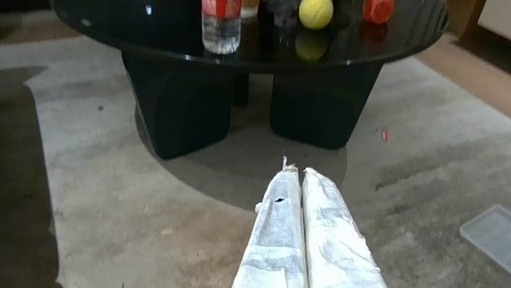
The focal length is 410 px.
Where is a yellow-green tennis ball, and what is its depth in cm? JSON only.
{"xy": [318, 4], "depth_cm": 77.3}
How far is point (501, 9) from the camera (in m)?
1.755
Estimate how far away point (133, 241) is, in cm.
94.8
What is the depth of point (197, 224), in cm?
100.0
